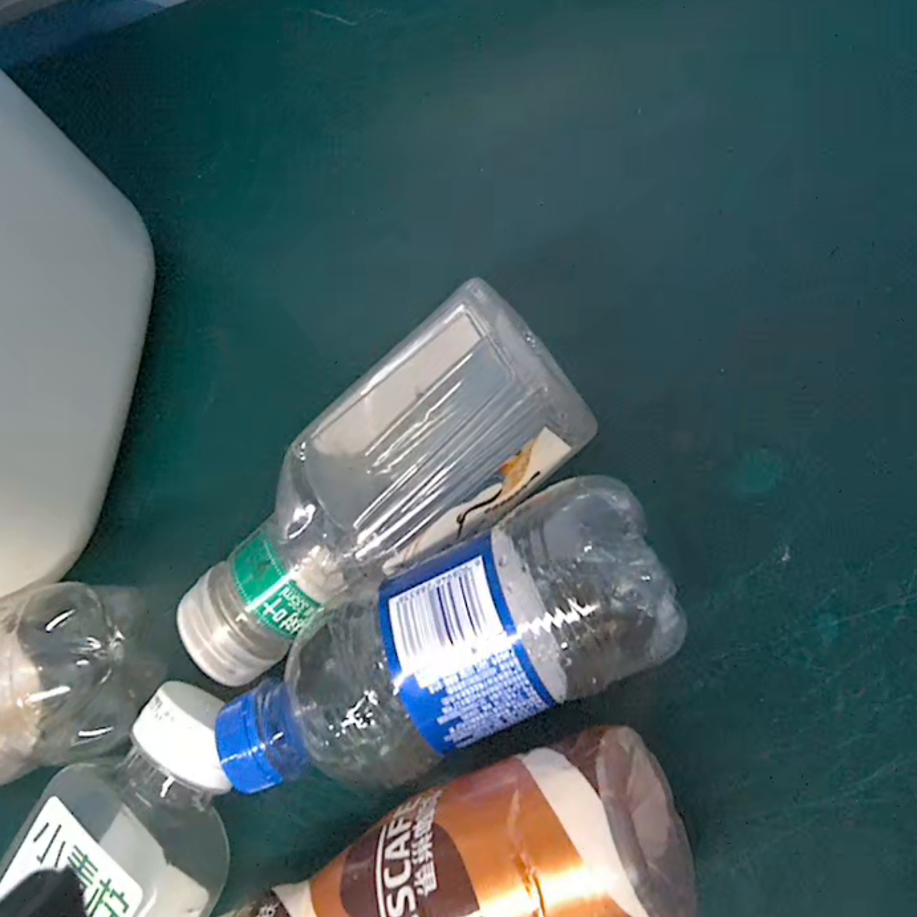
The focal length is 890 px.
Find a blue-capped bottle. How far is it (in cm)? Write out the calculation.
Pixel: (542, 611)
Endpoints: (220, 761), (654, 551)
Apparent size = √((654 − 220)² + (761 − 551)²) = 482 px
Real size ≈ 15.5 cm
Depth = focal length × real size / apparent size = 890 × 15.5 / 482 = 28.6 cm
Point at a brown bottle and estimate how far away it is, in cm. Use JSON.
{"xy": [515, 887], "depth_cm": 23.5}
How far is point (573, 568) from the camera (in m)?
0.266
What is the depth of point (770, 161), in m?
0.354
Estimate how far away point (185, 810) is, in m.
0.312
